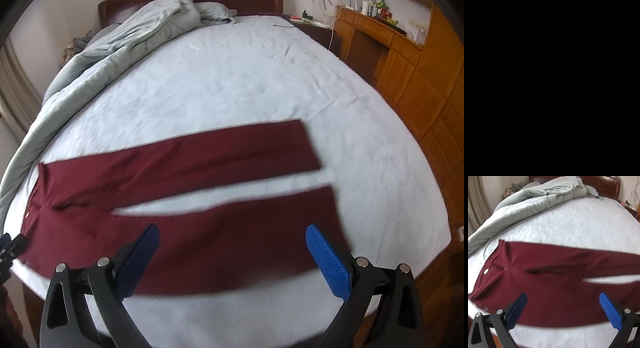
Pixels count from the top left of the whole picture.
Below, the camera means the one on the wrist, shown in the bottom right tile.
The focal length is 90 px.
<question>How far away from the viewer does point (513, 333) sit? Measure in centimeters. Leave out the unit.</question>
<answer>19.5</answer>
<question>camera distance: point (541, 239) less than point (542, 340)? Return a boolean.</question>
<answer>False</answer>
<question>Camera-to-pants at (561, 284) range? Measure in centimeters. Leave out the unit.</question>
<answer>27.8</answer>
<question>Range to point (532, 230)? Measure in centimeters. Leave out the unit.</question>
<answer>49.9</answer>
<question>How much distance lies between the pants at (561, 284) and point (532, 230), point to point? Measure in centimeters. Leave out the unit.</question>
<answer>37.1</answer>
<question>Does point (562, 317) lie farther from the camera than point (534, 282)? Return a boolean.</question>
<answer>False</answer>
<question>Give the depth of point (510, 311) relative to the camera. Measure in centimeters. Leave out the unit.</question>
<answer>7.0</answer>
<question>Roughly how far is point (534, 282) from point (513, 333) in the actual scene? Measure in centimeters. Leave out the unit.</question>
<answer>19.4</answer>
